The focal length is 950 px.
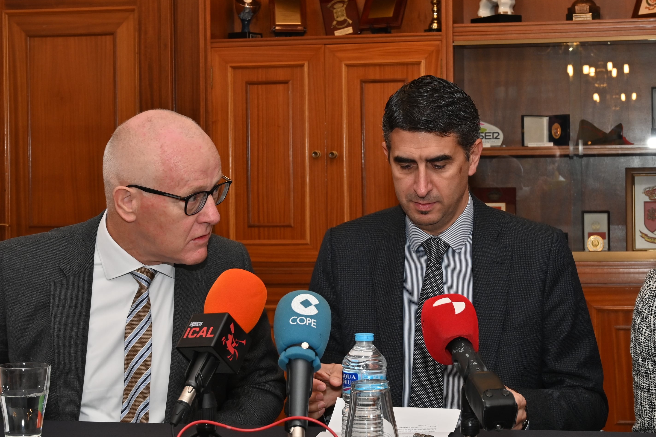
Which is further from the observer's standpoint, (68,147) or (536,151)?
(68,147)

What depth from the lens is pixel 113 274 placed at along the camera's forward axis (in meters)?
2.13

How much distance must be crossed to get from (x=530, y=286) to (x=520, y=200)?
1811 mm

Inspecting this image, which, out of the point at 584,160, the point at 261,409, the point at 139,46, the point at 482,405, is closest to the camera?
the point at 482,405

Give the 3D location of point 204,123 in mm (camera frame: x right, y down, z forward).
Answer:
(-517, -401, 4041)

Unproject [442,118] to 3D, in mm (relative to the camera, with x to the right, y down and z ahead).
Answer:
(269, -235, 2207)

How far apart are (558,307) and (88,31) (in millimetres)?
3212

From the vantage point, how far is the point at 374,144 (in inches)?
156

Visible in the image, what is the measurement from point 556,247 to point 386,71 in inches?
70.7

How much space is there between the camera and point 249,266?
233 centimetres

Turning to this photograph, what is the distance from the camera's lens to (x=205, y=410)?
1586 mm

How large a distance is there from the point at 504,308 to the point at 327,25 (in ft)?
7.63

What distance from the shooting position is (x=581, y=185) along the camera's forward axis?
3.93m

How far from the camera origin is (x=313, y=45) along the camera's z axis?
399cm

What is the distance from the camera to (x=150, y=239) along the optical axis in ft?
6.82

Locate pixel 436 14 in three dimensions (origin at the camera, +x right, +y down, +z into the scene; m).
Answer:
(0.46, -0.86, 3.96)

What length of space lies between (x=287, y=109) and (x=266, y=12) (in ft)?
2.00

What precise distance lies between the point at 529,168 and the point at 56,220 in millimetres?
2325

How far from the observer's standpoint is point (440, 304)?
1483 millimetres

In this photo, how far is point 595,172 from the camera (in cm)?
392

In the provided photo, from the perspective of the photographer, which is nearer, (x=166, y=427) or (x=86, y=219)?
(x=166, y=427)

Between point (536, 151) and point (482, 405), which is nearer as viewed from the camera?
point (482, 405)

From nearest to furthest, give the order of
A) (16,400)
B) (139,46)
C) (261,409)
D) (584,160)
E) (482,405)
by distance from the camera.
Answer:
(482,405)
(16,400)
(261,409)
(584,160)
(139,46)
